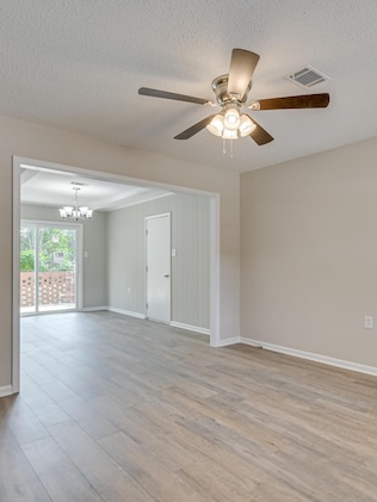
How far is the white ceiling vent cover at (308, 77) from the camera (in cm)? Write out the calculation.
Edges: (288, 77), (328, 79)
Real span ~ 28.1 cm
Span in pixels = sqrt((328 - 288)**2 + (79 - 77)**2) = 40 px
Focal length ~ 340 px
Depth = focal length * real span / span in pixels = 340 * 28.1 / 40 = 238.8 cm
